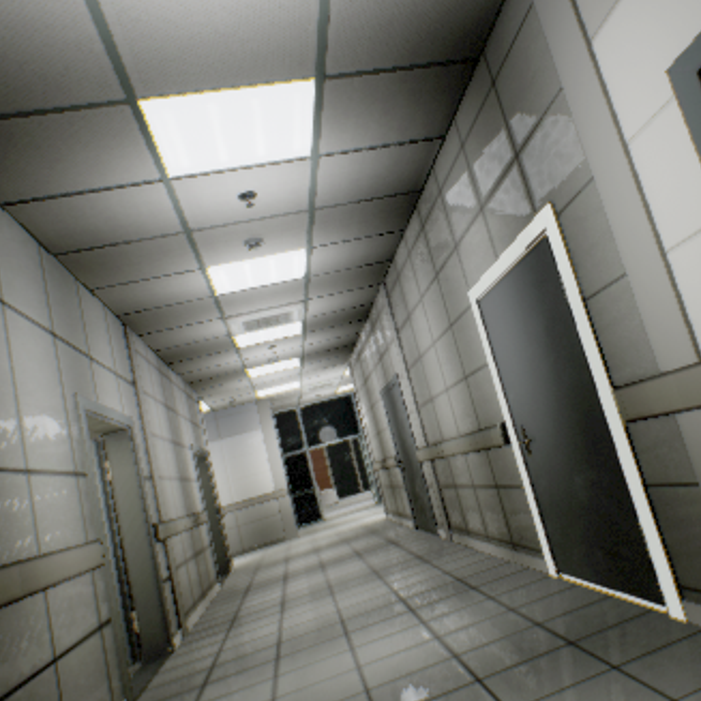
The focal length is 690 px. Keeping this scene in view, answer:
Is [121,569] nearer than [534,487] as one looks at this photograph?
No

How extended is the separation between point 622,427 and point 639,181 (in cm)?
129

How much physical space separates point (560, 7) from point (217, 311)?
610 cm

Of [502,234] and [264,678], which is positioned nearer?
[502,234]

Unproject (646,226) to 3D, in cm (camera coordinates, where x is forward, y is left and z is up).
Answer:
(266, -124, 52)

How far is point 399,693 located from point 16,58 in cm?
353

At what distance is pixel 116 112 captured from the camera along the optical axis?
3.88m

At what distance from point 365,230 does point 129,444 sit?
3.01m

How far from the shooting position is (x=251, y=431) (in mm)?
17015

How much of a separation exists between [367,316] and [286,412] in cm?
1014

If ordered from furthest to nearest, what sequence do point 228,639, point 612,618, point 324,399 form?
point 324,399 > point 228,639 > point 612,618

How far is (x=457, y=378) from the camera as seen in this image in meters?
6.37

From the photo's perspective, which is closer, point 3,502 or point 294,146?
point 3,502

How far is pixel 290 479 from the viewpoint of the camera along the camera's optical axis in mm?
20116

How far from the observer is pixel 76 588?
464 cm

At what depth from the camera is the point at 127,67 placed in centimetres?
351

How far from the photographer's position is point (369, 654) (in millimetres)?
4500

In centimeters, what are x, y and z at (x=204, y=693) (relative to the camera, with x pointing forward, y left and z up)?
(494, 89, -222)

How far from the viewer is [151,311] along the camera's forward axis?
25.5 ft

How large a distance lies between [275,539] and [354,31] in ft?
47.4

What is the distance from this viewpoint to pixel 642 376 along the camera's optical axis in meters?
3.06

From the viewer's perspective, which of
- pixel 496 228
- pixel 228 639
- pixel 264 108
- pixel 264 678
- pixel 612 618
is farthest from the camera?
pixel 228 639

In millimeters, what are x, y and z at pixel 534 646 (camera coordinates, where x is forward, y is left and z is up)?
(3581, -978, -1517)
